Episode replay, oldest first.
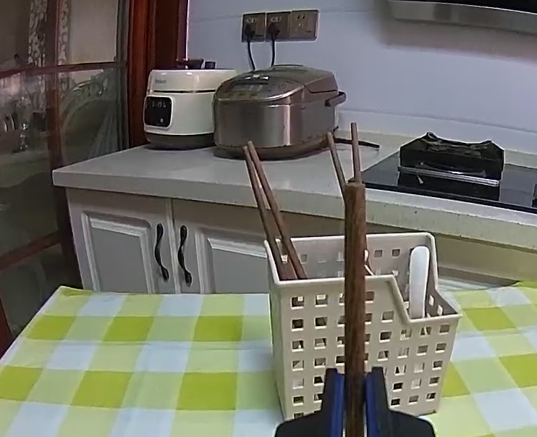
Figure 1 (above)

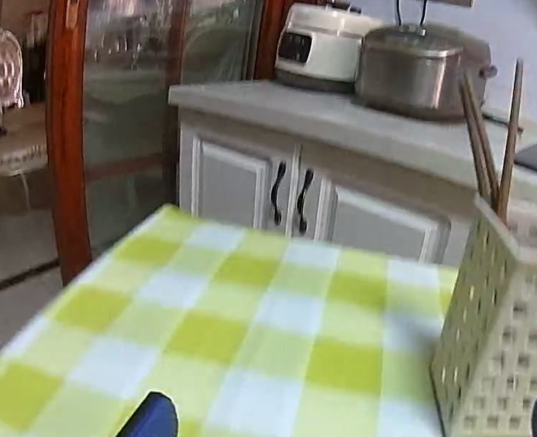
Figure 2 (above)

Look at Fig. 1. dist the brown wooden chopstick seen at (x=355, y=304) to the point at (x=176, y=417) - 32 centimetres
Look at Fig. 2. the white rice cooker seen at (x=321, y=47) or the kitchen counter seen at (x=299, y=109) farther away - the white rice cooker
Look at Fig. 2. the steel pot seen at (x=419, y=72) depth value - 85 centimetres
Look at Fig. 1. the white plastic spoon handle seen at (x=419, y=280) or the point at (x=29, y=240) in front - the white plastic spoon handle seen at (x=419, y=280)
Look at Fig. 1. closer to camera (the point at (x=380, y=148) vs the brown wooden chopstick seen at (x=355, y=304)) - the brown wooden chopstick seen at (x=355, y=304)
